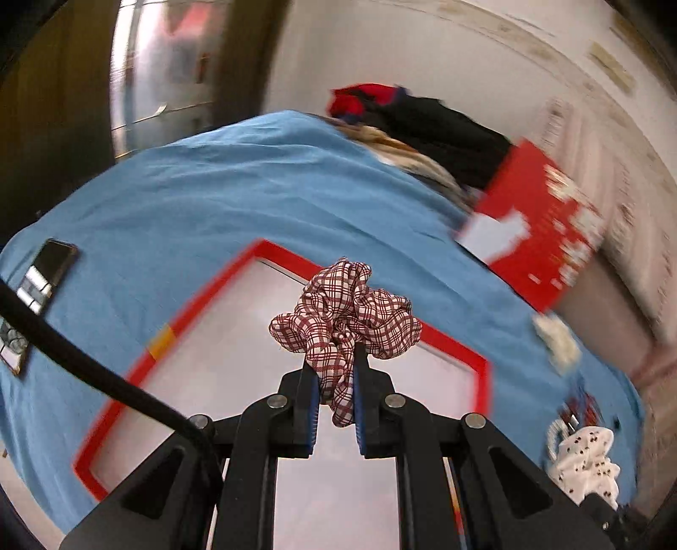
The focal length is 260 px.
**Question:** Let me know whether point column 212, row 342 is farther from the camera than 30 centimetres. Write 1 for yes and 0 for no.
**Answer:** 0

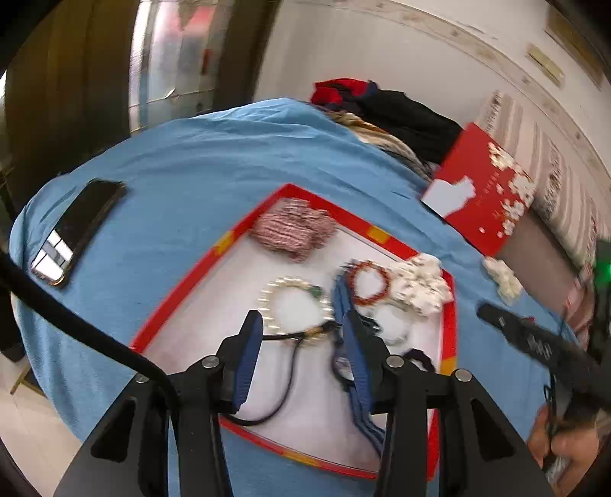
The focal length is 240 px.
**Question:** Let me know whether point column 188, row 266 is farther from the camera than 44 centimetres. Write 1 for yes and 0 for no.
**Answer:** 0

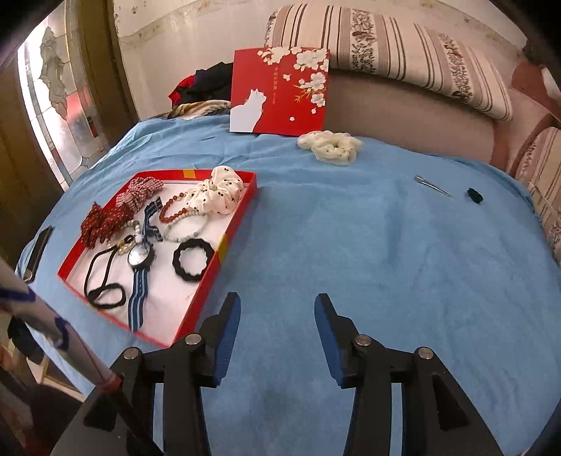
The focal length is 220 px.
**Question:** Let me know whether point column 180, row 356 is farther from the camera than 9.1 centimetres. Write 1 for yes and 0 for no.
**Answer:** 0

